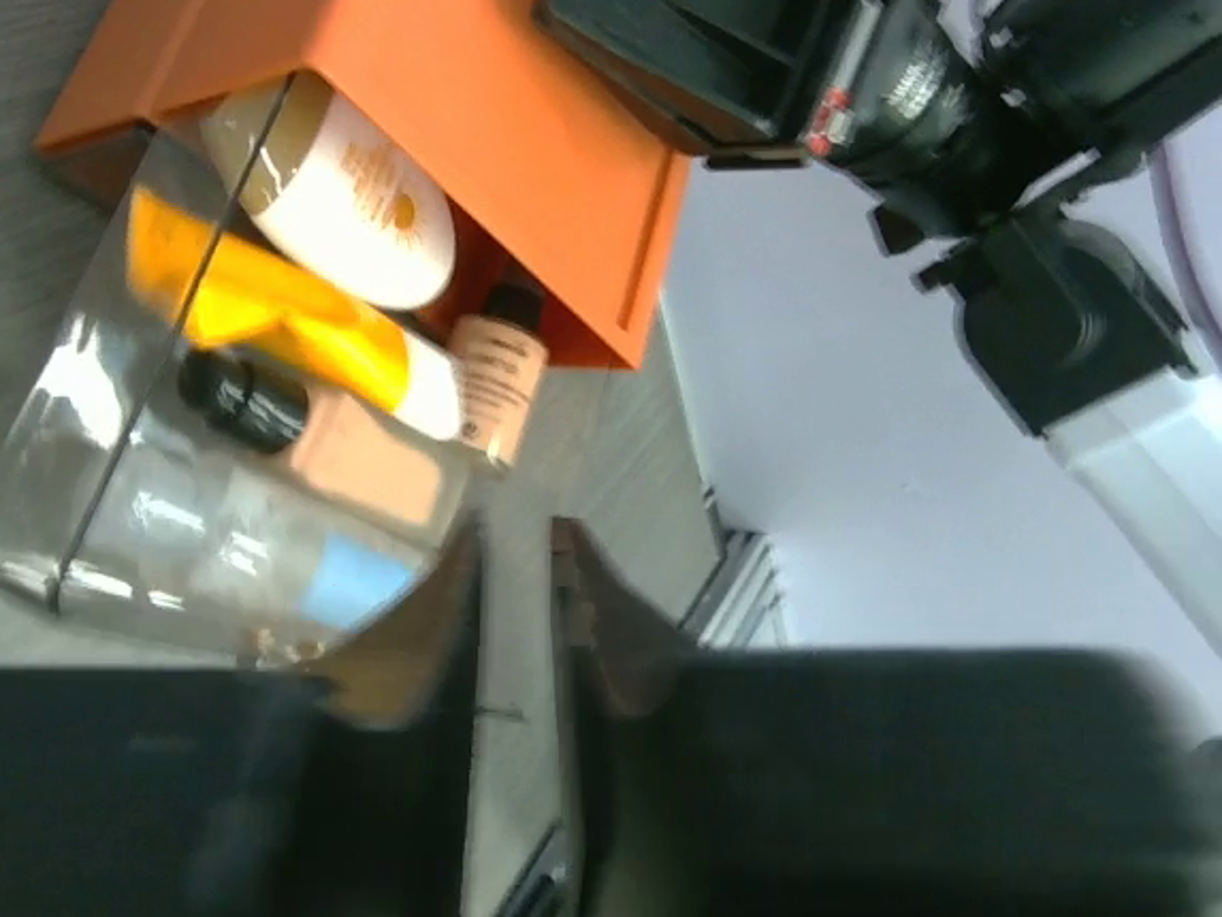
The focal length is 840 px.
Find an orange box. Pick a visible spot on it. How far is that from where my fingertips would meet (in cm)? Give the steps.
Where the fingertips would meet: pixel (522, 523), depth ≈ 14.9 cm
Orange box: pixel (404, 1), depth ≈ 21.9 cm
Forward = object depth - fingertip depth = 21.9 - 14.9 = 7.0 cm
Right of the fingertips ≈ -3.3 cm
Down from the fingertips ≈ -12.9 cm
Straight-line distance = sqrt(forward^2 + right^2 + down^2) = sqrt(7.0^2 + (-3.3)^2 + (-12.9)^2) = 15.0 cm
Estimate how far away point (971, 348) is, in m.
0.31
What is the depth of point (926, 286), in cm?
31.6
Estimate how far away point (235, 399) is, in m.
0.23
